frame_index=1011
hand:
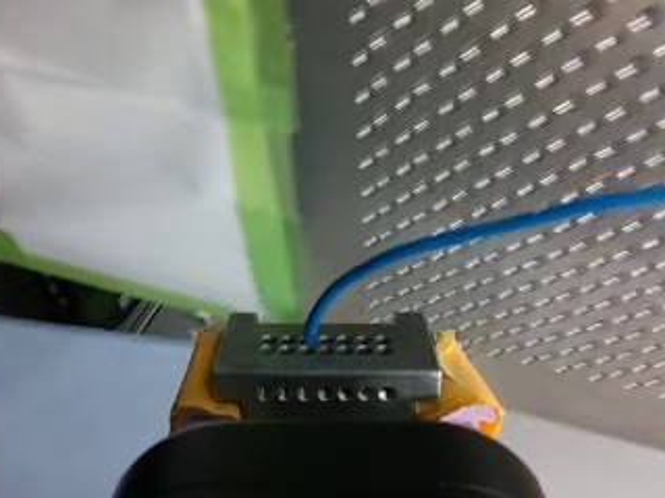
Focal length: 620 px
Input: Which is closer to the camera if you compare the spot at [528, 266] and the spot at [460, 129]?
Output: The spot at [460, 129].
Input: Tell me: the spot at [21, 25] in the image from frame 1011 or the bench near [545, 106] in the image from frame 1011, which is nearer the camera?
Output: The bench near [545, 106] in the image from frame 1011.
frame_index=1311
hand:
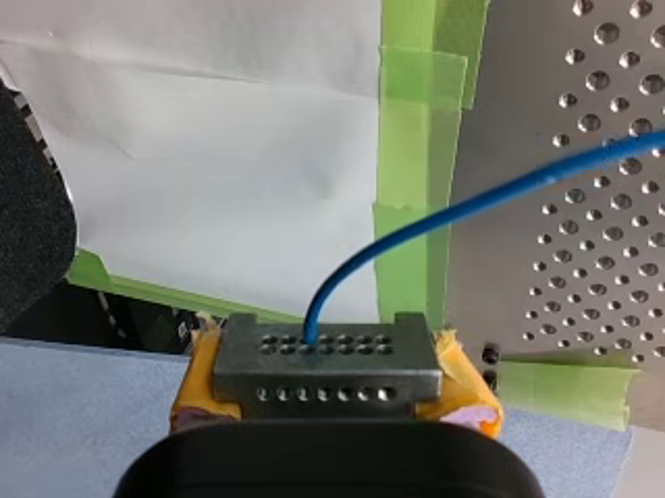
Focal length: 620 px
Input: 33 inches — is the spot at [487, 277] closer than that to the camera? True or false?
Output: True.
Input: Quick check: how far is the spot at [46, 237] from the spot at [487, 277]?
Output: 13.4 inches.
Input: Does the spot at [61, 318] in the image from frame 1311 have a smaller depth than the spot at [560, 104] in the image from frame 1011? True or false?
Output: False.
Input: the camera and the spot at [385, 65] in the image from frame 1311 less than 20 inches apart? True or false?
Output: True.
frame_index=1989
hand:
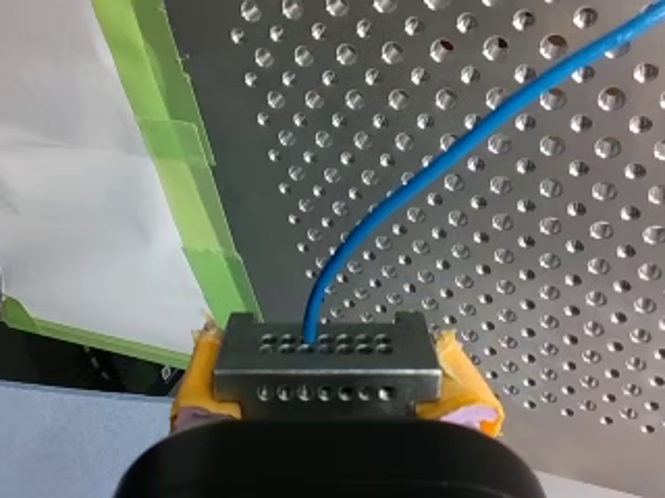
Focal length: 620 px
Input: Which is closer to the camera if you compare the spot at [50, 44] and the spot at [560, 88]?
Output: The spot at [560, 88].
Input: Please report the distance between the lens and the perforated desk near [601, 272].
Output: 11.0 inches.
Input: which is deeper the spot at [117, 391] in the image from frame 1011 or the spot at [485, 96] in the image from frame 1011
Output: The spot at [117, 391] in the image from frame 1011.
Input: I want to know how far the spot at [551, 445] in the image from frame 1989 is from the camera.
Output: 14.7 inches.
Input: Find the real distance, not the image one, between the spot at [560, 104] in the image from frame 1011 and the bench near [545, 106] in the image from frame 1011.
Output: 0.2 inches.
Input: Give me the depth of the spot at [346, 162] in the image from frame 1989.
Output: 11.7 inches.
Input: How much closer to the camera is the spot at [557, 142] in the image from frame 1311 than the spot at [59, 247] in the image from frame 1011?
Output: 9.4 inches.
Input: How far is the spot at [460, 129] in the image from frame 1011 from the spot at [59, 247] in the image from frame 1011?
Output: 14.7 inches.
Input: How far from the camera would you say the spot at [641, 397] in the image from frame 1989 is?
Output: 12.6 inches.
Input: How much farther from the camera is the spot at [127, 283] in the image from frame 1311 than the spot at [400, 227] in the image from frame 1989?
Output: 7.7 inches.
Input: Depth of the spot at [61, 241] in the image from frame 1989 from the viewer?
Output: 18.5 inches.
